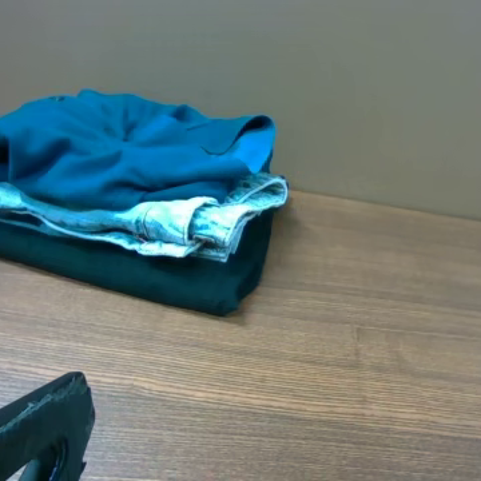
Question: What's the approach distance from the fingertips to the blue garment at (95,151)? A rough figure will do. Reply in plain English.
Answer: The blue garment at (95,151): 304 mm.

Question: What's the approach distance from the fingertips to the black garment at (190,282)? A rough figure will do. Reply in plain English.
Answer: The black garment at (190,282): 245 mm.

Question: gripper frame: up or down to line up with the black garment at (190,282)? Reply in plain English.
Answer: You'd move down.

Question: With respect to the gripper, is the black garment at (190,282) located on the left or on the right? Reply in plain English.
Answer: Easy: left.

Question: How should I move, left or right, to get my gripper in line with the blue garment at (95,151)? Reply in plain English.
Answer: Should be left.

